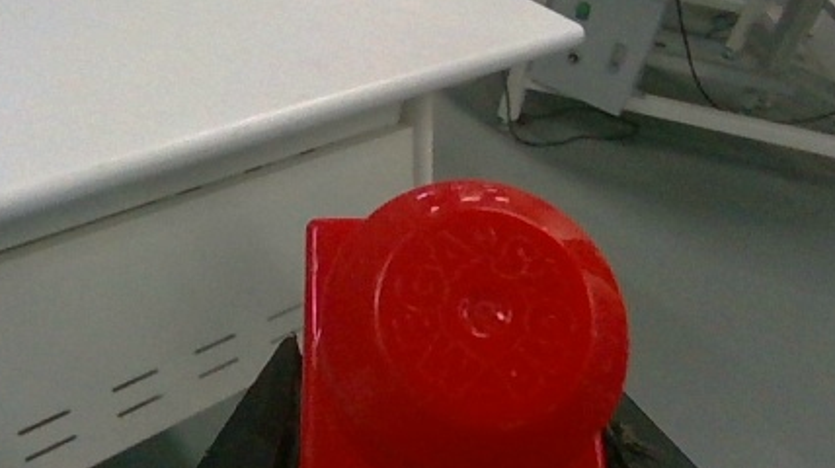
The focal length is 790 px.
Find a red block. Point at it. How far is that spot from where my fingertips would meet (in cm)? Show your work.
Where the fingertips would meet: at (425, 367), depth ≈ 10.1 cm
Red block: at (461, 375), depth ≈ 6.8 cm
Ahead = object depth − fingertip depth = 6.8 − 10.1 = -3.3 cm
Right of the fingertips ≈ 0.0 cm
Down from the fingertips ≈ -0.7 cm
Straight-line distance = √(ahead² + right² + down²) = √((-3.3)² + 0.0² + (-0.7)²) = 3.4 cm
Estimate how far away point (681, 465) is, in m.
0.08
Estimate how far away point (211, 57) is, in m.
0.66
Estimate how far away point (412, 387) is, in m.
0.07
